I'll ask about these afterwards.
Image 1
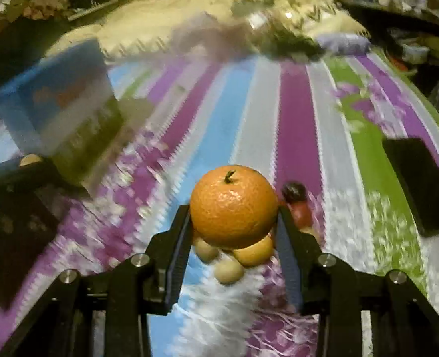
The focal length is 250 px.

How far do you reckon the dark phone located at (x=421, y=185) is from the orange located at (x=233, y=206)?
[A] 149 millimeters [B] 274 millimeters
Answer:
[B] 274 millimeters
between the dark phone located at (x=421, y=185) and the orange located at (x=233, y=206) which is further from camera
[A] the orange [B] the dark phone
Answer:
[B] the dark phone
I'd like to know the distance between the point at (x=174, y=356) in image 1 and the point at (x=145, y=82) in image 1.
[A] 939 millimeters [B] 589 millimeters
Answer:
[B] 589 millimeters
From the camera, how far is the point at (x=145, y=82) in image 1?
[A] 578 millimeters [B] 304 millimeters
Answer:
[A] 578 millimeters
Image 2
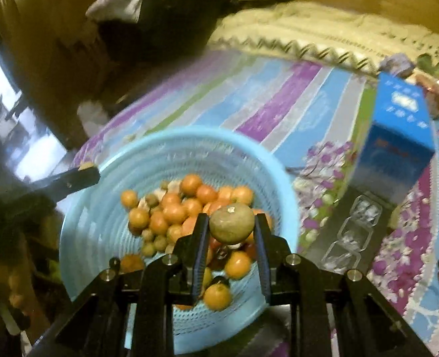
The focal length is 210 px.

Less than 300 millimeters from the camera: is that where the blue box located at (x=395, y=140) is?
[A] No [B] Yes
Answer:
[B] Yes
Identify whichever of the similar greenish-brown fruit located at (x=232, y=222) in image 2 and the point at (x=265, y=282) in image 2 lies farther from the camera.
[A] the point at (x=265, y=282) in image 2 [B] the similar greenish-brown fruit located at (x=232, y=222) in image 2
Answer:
[B] the similar greenish-brown fruit located at (x=232, y=222) in image 2
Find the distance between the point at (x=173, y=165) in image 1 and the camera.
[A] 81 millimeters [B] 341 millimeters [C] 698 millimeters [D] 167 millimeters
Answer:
[B] 341 millimeters
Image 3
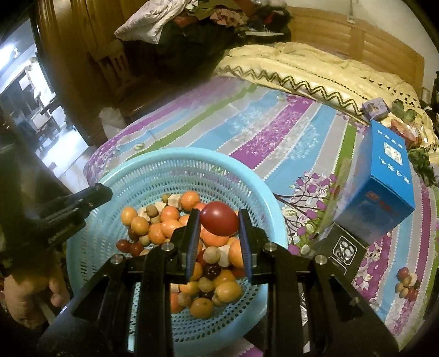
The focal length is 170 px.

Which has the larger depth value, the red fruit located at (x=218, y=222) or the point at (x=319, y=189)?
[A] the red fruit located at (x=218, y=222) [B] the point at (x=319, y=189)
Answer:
[B] the point at (x=319, y=189)
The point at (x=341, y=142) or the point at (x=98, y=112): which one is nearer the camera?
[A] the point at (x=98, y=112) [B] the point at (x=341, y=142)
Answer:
[B] the point at (x=341, y=142)
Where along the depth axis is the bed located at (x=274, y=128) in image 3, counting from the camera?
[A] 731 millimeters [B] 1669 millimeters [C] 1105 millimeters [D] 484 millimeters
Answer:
[D] 484 millimeters
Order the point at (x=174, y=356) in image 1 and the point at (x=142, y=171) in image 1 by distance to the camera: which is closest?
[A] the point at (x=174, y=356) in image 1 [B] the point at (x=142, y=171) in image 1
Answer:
[A] the point at (x=174, y=356) in image 1
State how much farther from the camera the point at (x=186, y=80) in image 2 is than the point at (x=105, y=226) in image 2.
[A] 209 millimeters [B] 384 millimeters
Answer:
[B] 384 millimeters
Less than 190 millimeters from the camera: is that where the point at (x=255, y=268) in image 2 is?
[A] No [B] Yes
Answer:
[A] No
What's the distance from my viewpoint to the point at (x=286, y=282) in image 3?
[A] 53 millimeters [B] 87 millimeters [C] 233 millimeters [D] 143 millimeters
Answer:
[A] 53 millimeters
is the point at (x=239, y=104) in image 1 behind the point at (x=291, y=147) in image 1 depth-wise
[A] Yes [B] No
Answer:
[A] Yes
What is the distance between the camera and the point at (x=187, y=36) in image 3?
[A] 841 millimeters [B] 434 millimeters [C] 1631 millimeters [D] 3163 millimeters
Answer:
[A] 841 millimeters
